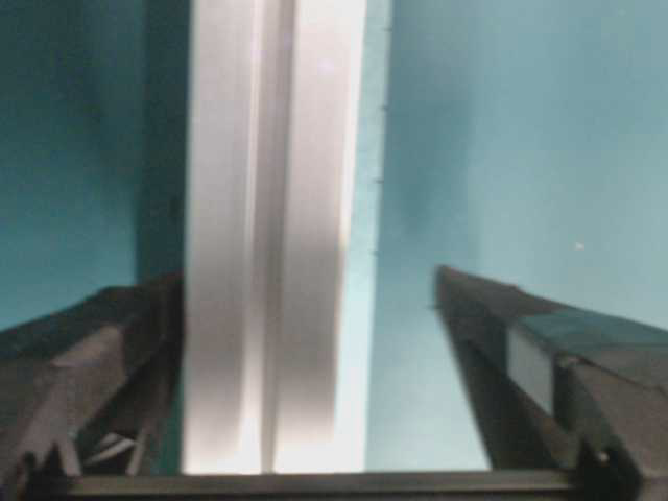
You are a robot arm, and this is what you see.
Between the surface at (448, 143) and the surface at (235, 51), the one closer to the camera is the surface at (235, 51).
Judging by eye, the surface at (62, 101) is 17.6 cm from the camera.
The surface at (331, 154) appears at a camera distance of 12.5 cm.
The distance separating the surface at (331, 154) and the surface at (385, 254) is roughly 6.4 cm.
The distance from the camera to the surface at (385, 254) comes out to 18.3 cm.
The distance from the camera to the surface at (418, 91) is 17.7 cm.
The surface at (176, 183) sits 17.9 cm from the camera.
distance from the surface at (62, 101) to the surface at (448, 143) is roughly 10.4 cm
